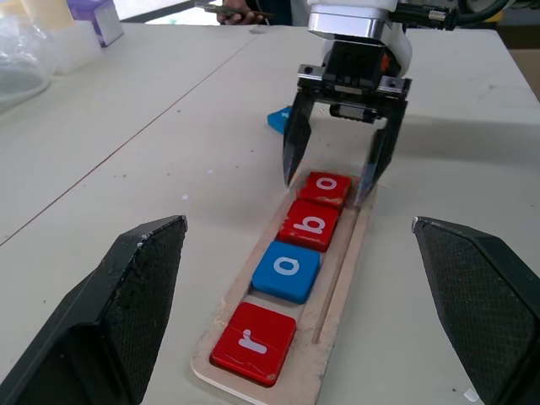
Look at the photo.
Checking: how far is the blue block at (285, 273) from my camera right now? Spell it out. One hundred eighty-six millimetres
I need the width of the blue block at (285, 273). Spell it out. Thirty-two millimetres
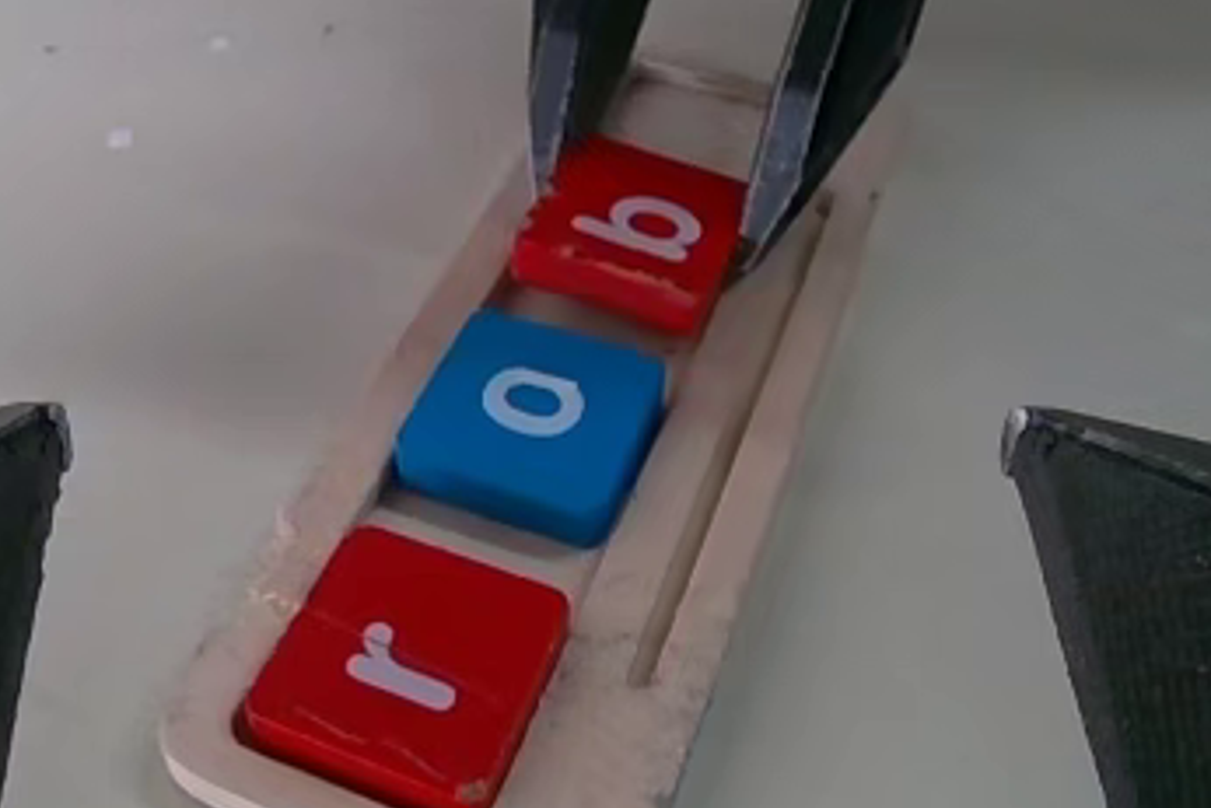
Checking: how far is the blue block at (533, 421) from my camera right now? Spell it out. One hundred ninety-seven millimetres
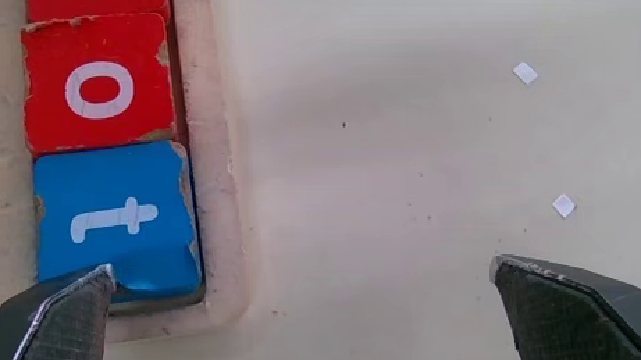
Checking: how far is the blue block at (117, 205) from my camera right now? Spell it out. One hundred nine millimetres
